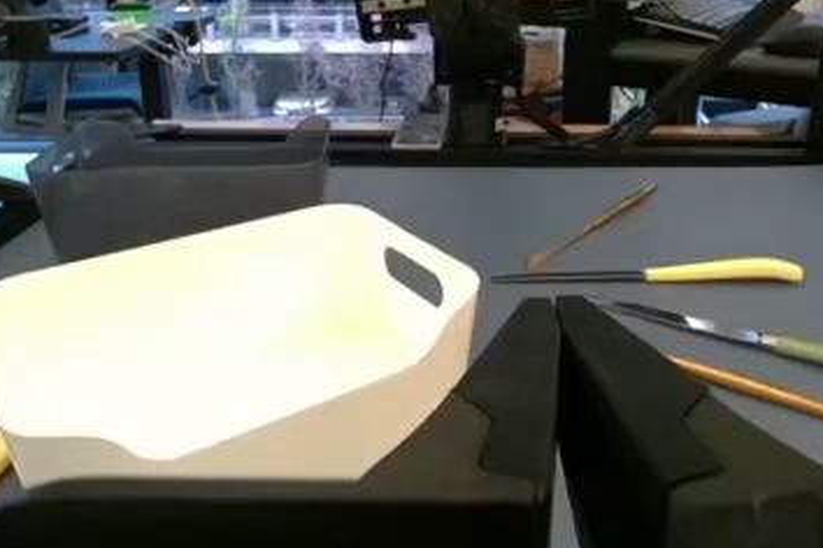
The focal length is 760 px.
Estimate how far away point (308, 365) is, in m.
0.420
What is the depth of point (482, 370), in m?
0.080
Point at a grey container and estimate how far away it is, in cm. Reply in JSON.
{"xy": [133, 191], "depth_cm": 50.1}
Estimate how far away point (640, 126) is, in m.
0.765
